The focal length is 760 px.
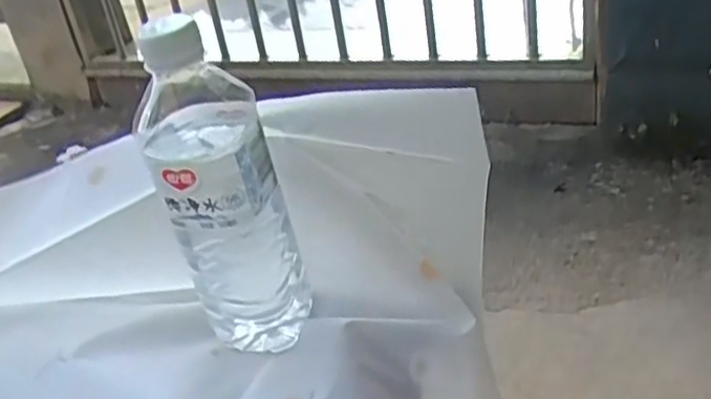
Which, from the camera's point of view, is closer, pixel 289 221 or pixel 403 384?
pixel 403 384

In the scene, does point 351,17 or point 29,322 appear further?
point 351,17

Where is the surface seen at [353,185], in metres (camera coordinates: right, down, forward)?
(-0.001, -0.009, 0.478)

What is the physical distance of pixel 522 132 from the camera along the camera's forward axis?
1.749m

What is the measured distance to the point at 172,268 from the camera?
0.527 m

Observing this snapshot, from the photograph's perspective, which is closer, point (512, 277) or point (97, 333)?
point (97, 333)

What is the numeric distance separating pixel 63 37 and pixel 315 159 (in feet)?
6.600

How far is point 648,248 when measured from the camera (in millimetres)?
1343

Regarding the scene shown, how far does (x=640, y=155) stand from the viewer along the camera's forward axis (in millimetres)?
1587

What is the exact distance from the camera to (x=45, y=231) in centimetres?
51.0

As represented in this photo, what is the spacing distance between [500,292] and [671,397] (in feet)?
1.107

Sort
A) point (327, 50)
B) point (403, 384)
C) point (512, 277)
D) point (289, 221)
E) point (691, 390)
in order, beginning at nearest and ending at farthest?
point (403, 384)
point (289, 221)
point (691, 390)
point (512, 277)
point (327, 50)

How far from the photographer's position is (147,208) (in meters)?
0.496

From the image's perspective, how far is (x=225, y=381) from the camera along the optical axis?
46.5cm

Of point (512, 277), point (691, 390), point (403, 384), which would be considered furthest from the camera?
point (512, 277)

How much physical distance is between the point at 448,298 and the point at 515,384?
2.416 feet

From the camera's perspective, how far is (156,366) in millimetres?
477

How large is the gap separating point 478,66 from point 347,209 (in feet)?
4.649

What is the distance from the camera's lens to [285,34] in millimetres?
2206

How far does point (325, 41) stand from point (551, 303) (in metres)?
1.138

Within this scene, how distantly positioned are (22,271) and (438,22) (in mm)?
1868

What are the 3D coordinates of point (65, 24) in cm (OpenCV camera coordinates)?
(-84.1, -50.7, 222.9)

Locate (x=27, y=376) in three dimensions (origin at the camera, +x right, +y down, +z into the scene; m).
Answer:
(-0.206, 0.111, 0.483)
